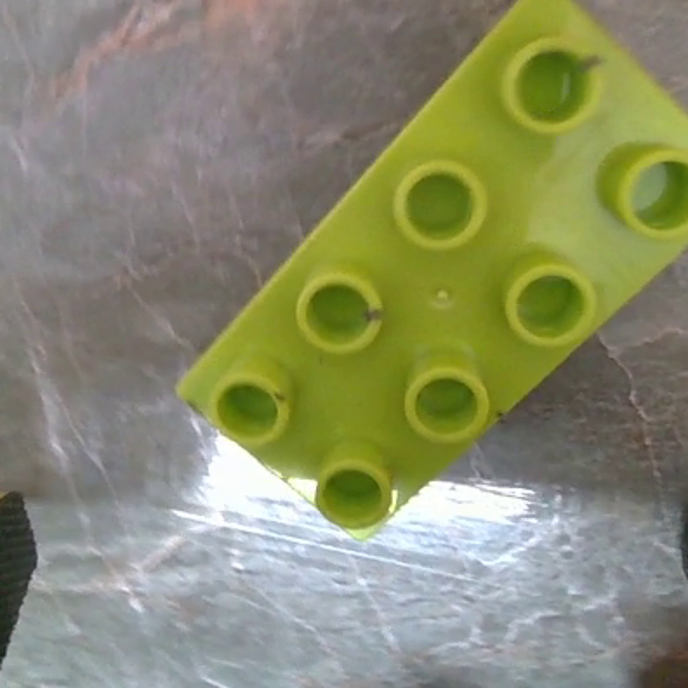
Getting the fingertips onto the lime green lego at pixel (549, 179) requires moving 1 inch right, 2 inches up and 0 inches back.
